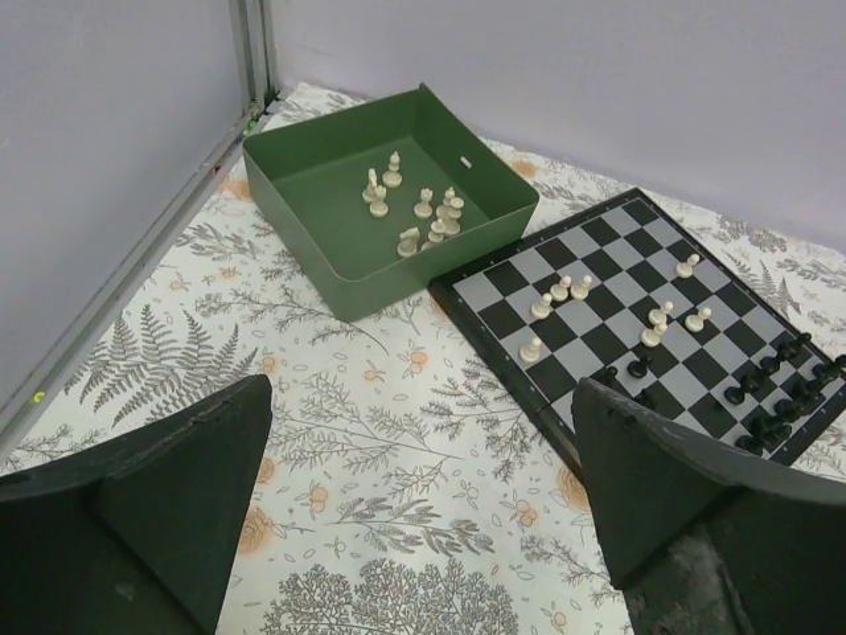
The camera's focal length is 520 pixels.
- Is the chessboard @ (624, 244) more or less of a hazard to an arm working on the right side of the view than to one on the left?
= more
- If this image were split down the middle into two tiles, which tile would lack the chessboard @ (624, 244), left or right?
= left
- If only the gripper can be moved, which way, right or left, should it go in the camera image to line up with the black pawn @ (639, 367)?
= right
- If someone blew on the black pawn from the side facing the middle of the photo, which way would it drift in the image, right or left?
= right
